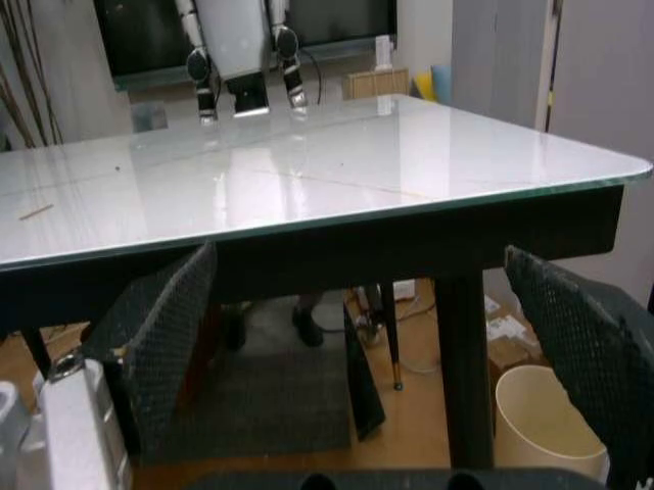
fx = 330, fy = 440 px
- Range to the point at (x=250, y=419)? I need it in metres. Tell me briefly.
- The camera is 1.026 m from the point at (x=250, y=419).
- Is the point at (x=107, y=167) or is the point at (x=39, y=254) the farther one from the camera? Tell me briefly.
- The point at (x=107, y=167) is the farther one.
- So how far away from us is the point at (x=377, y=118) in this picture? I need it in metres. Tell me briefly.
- 0.527 m or so.
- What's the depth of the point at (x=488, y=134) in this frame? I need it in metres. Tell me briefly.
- It's 0.339 m away.
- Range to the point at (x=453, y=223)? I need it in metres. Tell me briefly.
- 0.225 m, roughly.
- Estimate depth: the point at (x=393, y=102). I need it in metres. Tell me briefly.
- That's 0.677 m.
